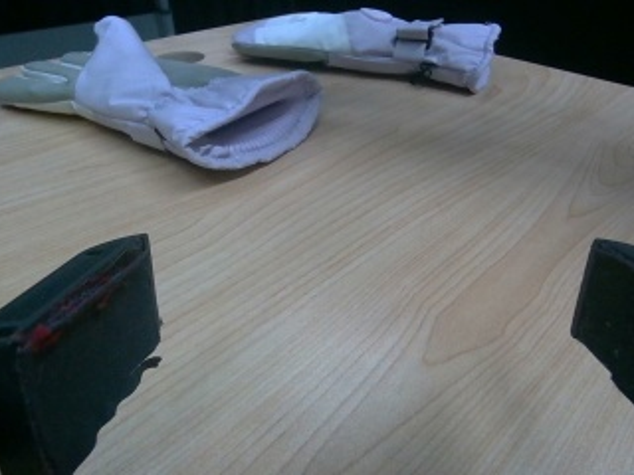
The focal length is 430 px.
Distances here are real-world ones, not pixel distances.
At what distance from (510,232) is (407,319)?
8.1 cm

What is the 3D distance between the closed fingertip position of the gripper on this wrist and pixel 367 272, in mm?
75

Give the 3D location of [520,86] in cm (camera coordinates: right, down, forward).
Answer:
(17.8, -13.3, 37.2)

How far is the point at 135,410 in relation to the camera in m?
0.136

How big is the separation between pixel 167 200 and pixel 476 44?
288mm

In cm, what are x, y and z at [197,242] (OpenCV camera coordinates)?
(-5.6, 0.2, 20.4)

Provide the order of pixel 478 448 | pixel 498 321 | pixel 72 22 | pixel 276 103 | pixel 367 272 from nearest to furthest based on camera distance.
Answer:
pixel 478 448 → pixel 498 321 → pixel 367 272 → pixel 276 103 → pixel 72 22

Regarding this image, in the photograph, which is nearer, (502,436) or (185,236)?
(502,436)

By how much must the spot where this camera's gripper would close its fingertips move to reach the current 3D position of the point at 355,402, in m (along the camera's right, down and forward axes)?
(0.001, 0.046, 0.025)

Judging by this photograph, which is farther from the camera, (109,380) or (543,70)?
(543,70)

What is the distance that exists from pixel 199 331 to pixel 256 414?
0.137 ft

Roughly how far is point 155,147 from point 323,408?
0.190 m

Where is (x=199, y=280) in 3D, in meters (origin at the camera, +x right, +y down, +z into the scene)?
(-0.050, 0.018, 0.184)

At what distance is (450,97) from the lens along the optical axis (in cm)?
35.0

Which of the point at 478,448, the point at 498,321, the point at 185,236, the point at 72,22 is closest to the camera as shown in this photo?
the point at 478,448

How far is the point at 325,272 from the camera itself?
187 millimetres

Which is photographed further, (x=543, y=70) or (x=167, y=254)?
(x=543, y=70)

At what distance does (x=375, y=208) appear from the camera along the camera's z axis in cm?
22.5

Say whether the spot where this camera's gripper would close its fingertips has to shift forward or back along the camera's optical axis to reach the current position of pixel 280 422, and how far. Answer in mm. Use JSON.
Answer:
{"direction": "forward", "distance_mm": 20}

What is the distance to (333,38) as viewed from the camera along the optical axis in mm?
377

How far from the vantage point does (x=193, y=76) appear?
31.7cm

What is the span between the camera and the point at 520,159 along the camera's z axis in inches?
10.50

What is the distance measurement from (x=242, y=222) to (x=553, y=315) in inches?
5.69

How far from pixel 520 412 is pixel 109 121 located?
27.0cm

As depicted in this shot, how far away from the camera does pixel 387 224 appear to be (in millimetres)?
214

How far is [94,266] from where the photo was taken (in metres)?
0.071

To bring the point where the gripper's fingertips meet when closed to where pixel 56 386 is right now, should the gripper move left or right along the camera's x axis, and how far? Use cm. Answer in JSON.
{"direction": "left", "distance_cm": 4.7}
